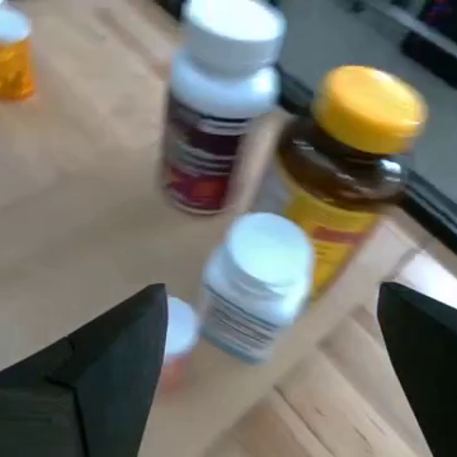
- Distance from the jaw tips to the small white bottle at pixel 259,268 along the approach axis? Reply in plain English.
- Looks like 6.3 centimeters.
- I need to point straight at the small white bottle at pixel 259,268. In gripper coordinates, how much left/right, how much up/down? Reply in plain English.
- Move the gripper 0.2 centimeters to the left and 2.2 centimeters down.
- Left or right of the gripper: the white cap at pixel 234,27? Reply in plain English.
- Going by the photo, left.
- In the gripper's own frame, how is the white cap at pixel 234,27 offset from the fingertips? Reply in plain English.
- Measured from the fingertips in gripper coordinates, the white cap at pixel 234,27 lies 1.4 centimeters to the left, 7.8 centimeters up and 12.8 centimeters forward.
